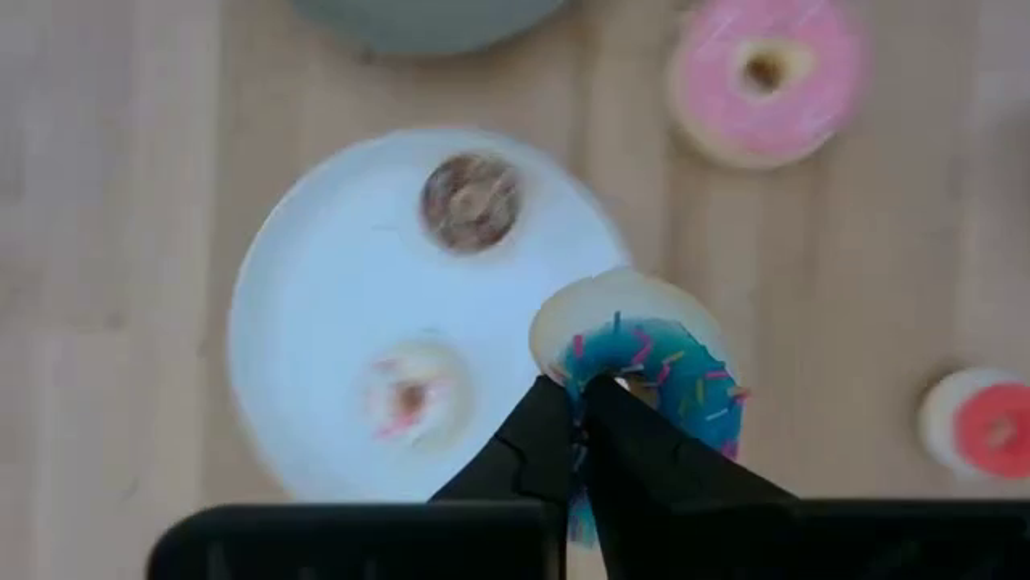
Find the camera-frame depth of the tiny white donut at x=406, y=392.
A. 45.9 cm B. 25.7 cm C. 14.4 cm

B. 25.7 cm

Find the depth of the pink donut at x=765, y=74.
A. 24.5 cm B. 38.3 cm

A. 24.5 cm

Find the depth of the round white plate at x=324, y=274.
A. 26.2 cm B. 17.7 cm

A. 26.2 cm

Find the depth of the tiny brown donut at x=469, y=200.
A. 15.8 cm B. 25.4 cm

B. 25.4 cm

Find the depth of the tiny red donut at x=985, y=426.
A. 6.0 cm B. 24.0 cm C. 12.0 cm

B. 24.0 cm

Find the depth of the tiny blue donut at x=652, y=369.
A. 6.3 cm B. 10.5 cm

B. 10.5 cm

